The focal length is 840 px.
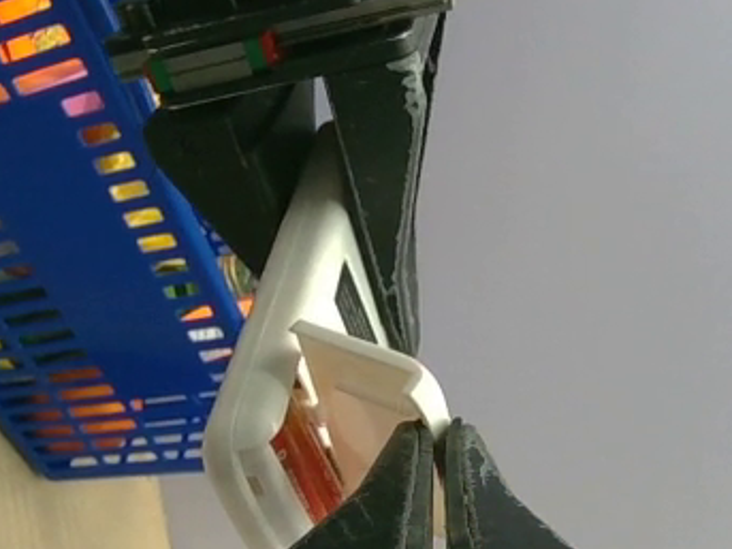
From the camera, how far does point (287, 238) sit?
0.193 meters

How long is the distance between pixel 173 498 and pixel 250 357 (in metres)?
0.650

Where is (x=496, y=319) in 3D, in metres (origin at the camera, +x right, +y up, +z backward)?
(0.116, -0.040, -0.742)

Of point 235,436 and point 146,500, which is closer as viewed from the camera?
point 235,436

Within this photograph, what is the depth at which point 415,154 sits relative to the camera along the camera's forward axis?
194mm

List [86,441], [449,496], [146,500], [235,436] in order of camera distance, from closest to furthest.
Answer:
[449,496] < [235,436] < [86,441] < [146,500]

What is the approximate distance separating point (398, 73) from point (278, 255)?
47 mm

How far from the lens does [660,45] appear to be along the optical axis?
2.375ft

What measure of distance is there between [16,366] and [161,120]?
380 millimetres

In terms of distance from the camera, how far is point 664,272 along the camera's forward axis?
2.298 feet

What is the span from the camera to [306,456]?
0.502 feet

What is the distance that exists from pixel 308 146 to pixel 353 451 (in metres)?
0.107

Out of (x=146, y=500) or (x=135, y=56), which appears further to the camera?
(x=146, y=500)

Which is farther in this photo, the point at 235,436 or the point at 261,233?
the point at 261,233

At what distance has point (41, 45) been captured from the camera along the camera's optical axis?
0.399 meters

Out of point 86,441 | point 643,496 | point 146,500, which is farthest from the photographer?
point 146,500

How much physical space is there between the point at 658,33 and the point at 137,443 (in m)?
0.542

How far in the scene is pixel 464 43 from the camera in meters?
0.773

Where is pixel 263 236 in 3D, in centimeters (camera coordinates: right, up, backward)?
(-2.5, 0.9, -21.1)

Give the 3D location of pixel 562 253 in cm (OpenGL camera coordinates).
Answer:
(17.3, 1.9, -73.2)

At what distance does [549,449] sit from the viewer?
0.716 metres

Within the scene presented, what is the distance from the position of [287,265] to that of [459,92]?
620 millimetres

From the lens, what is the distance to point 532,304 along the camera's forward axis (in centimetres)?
73.5
